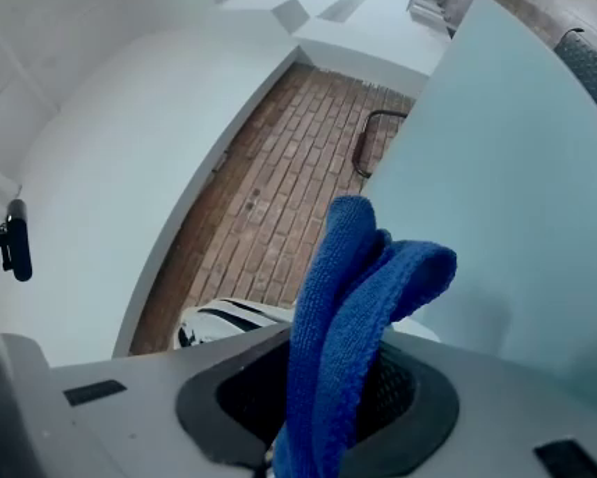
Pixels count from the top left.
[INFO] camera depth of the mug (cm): not in this picture
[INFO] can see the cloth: yes
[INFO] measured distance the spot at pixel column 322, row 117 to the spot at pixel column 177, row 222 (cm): 90.6
